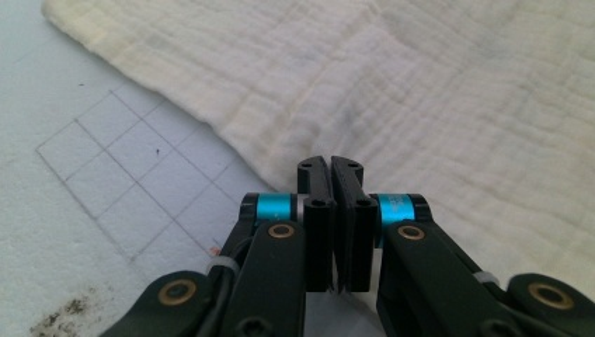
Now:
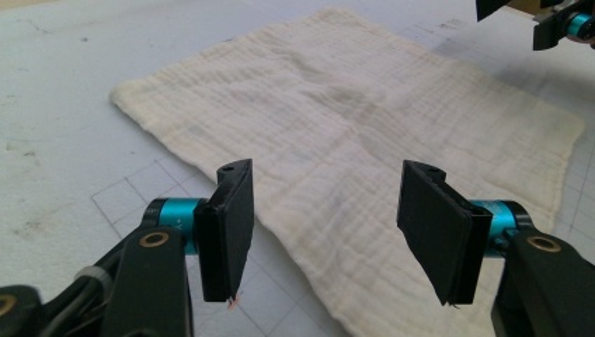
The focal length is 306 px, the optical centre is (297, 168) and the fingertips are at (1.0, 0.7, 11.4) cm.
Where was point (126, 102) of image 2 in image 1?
[62, 17]
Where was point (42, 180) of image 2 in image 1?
out of view
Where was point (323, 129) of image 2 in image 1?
[331, 14]
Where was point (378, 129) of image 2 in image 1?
[411, 2]
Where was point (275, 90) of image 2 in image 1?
out of view
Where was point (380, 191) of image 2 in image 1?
[412, 98]
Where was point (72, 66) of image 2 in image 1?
out of view
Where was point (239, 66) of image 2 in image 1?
out of view
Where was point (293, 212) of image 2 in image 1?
[292, 150]
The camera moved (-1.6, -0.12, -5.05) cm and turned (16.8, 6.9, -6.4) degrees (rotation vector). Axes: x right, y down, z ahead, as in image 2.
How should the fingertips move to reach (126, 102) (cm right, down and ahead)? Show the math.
Match in image 1: (62, 17)
Lens distortion: small
With the camera's turn undone = (62, 17) rotated by (-16.8, -6.9, 6.4) degrees = (42, 82)
Shift in x = 42 - 126 = -84 px
Pixels from centre = 42 - 297 = -255 px
Depth = (focal length * move right - pixels from centre * move ahead) / shift = (306 * (-1.6) - (-255) * (-5.05)) / (-84) = (-489.6 - 1287.75) / (-84) = -1777.35 / (-84) = 21.2 cm
Right of the camera ~ -12.0 cm
Down from the camera ~ -4.6 cm
Offset = (right, down, depth) - fingertips = (-12.0, -4.6, 21.2) - (1.0, 0.7, 11.4) = (-13.0, -5.3, 9.8) cm
Between the fingers? no
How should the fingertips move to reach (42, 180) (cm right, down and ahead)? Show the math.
Match in image 1: out of view, so can't triangulate
Estimated depth ~ 17.0 cm
Right of the camera ~ -14.4 cm
Down from the camera ~ 0.7 cm
Offset = (right, down, depth) - fingertips = (-14.4, 0.7, 17.0) - (1.0, 0.7, 11.4) = (-15.4, 0.0, 5.6) cm
Between the fingers? no
